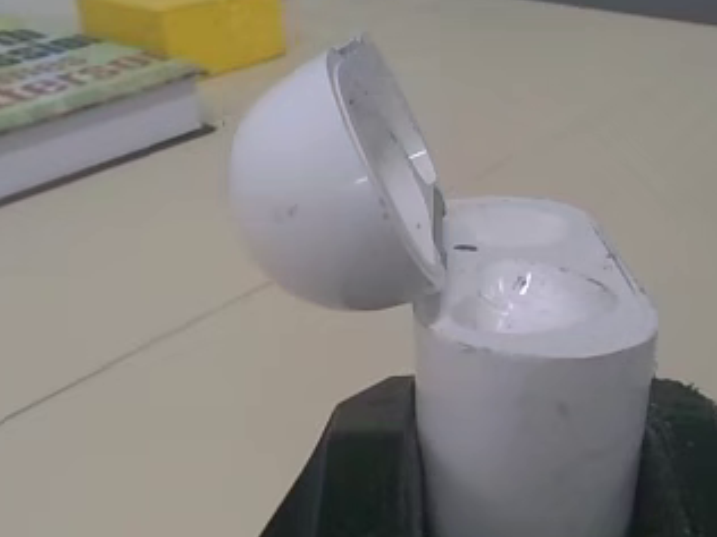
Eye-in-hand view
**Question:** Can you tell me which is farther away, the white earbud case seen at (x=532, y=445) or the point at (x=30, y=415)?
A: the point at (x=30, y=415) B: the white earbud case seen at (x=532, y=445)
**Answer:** A

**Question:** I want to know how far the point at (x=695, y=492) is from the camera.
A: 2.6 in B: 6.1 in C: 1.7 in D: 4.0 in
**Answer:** A

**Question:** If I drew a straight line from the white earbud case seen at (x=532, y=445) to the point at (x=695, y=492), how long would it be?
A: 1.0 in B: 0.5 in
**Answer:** B

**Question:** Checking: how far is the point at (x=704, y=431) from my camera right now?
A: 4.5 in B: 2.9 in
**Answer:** B

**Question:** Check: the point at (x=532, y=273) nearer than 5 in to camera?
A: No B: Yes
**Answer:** B

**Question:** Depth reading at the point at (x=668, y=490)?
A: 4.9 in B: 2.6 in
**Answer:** B

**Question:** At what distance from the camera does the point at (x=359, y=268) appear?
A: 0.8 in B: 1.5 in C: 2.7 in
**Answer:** C

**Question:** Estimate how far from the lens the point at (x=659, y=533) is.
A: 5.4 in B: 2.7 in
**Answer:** B

